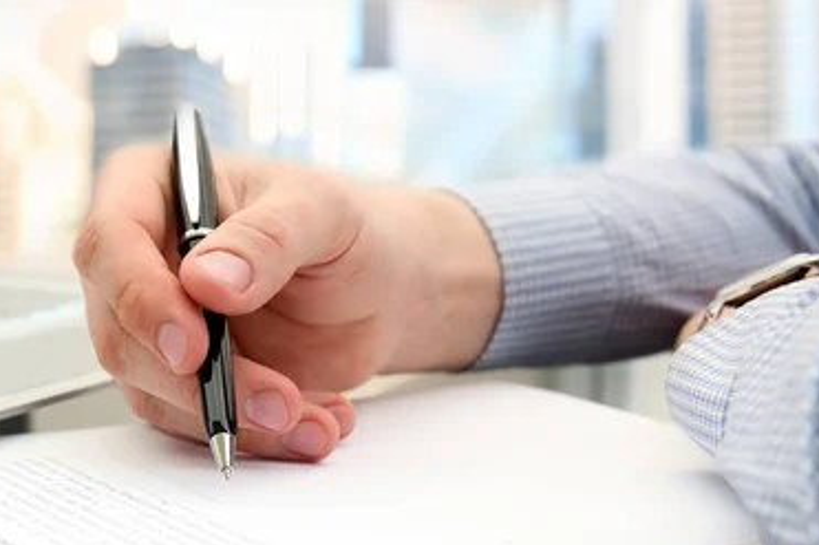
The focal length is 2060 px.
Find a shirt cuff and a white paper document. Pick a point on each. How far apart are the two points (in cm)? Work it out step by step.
Shirt cuff: at (548, 272), depth ≈ 84.8 cm
White paper document: at (270, 524), depth ≈ 61.4 cm
Difference in the image plane ≈ 15.3 cm
Depth difference = 84.8 - 61.4 = 23.4 cm
Total distance = √(difference in the image plane² + depth difference²) = √(15.3² + 23.4²) = 28.0 cm
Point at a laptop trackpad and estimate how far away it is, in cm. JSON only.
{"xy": [3, 367], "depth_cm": 77.1}
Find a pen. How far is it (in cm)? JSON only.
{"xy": [190, 234], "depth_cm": 69.1}
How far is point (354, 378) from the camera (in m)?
0.78
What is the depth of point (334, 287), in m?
0.74
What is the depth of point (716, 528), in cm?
60.7
